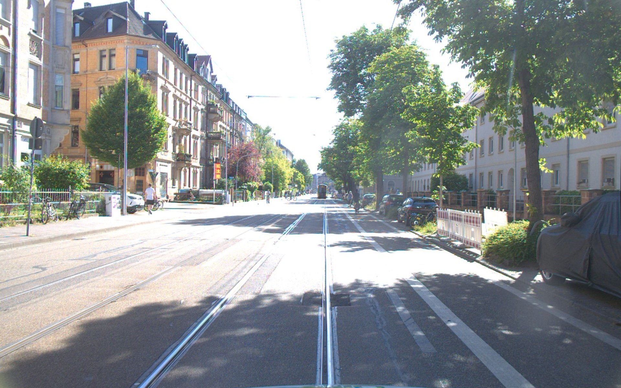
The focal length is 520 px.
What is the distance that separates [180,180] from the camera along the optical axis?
61868 mm

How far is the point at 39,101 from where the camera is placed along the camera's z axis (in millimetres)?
30918

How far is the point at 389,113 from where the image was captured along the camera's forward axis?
105ft

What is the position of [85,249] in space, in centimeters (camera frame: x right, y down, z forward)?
(-611, 147, 1387)

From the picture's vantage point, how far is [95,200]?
2531 centimetres

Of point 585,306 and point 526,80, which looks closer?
point 585,306

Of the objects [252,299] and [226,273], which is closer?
[252,299]

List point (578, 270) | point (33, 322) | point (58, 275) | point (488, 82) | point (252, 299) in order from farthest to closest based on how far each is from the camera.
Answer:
point (488, 82) → point (58, 275) → point (578, 270) → point (252, 299) → point (33, 322)

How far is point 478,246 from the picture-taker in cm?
1497

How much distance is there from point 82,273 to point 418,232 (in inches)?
597

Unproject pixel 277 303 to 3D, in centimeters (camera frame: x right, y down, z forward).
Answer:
(-52, 148, 720)

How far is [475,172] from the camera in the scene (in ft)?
171

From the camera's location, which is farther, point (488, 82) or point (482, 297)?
point (488, 82)

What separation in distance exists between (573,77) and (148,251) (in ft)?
36.8

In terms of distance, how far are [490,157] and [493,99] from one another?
33589mm

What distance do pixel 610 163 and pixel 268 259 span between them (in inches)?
924

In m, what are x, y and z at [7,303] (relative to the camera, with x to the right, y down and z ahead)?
(-4.26, 1.48, 7.23)

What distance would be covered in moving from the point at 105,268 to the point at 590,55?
10.2 meters

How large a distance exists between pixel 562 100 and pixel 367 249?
616 centimetres

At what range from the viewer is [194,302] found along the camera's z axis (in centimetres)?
715

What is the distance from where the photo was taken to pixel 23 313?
21.2 feet

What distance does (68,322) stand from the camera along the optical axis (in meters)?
6.19

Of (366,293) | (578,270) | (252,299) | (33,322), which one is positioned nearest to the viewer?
(33,322)
